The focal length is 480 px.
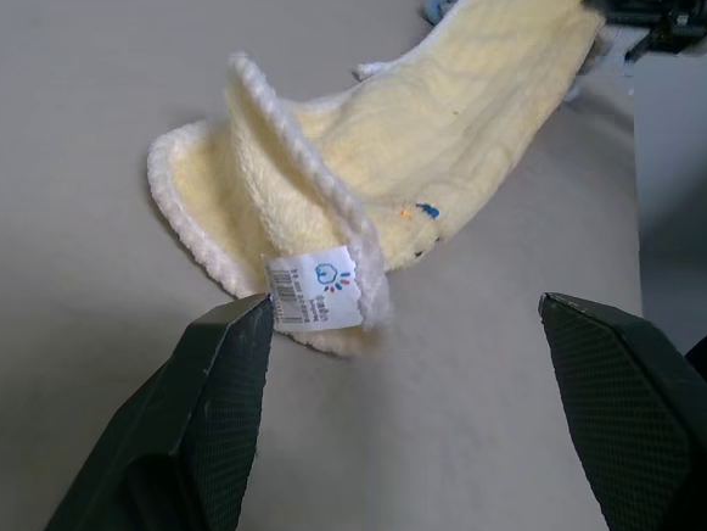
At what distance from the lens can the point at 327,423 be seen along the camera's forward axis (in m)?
0.137

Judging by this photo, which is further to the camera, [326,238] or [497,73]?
[497,73]

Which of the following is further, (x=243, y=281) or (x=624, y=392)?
(x=243, y=281)

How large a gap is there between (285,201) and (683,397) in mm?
113

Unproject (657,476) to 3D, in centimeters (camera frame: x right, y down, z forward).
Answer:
(4.1, 2.8, 6.2)

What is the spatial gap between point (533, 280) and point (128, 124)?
19.6 centimetres

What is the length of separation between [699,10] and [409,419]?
395 mm

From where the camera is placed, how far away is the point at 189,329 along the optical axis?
79mm

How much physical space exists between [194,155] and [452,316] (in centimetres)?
11.5

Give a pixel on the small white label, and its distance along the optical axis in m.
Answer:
(316, 291), 0.141 m

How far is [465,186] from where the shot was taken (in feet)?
0.759

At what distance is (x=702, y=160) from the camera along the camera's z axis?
83.2cm

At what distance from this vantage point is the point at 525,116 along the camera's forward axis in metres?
0.304

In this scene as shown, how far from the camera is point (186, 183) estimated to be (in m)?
0.165

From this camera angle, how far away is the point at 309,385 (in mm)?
142

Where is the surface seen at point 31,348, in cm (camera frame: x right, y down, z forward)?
(-7.8, 2.0, 11.5)

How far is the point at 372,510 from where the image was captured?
12.6cm

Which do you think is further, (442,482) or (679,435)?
(442,482)
